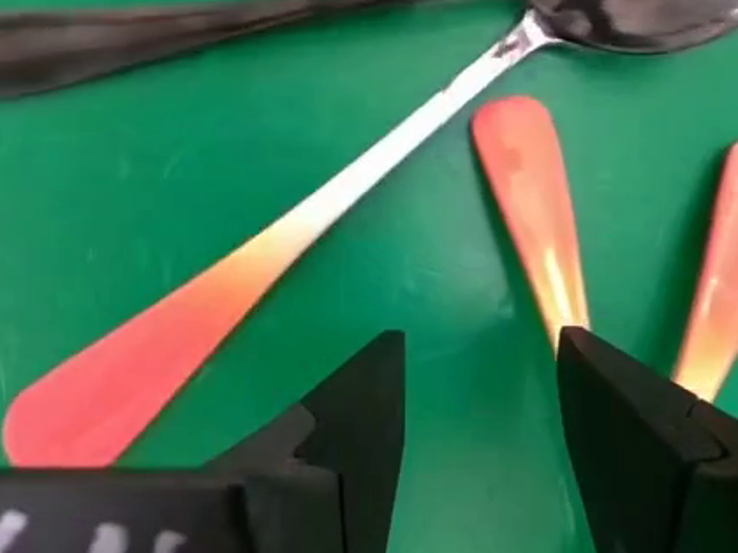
[INFO] the orange-handled spoon camera distance (mm): 121
[INFO] lateral and vertical end effector move to the orange-handled spoon (mm): right: 14 / up: 17
